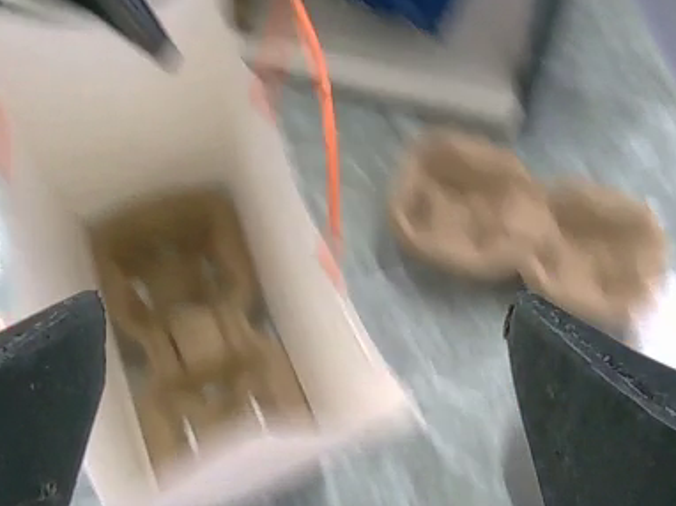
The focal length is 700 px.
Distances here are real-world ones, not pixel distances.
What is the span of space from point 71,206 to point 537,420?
41.5 cm

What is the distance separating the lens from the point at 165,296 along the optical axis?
0.508 meters

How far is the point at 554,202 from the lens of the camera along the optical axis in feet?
1.791

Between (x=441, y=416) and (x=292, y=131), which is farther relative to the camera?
(x=292, y=131)

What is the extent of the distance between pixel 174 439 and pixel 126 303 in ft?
0.332

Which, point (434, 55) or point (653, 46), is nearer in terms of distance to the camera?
point (434, 55)

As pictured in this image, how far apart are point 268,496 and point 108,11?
359 millimetres

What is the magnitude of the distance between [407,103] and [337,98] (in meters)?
0.062

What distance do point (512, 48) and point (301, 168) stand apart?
22.2 centimetres

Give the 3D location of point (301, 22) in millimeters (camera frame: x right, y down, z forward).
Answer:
(-31, -197, 584)

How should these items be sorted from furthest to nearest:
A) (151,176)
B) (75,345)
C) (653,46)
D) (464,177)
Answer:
(653,46)
(464,177)
(151,176)
(75,345)

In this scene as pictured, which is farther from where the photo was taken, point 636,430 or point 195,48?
point 195,48

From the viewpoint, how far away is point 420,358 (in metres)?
0.535

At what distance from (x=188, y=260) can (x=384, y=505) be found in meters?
0.224

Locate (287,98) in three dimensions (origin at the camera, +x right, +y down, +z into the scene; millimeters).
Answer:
(-44, -135, 601)

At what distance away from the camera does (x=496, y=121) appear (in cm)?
60.1

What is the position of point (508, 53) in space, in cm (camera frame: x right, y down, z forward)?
(15.2, -17.8, 61.4)

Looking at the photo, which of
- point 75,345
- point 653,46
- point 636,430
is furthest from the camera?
point 653,46

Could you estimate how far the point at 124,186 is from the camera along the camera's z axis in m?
0.486

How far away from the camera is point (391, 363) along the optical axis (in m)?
0.531

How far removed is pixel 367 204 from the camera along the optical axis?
57.5 cm

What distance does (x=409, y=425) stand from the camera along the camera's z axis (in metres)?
0.516

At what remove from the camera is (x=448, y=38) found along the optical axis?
610 mm
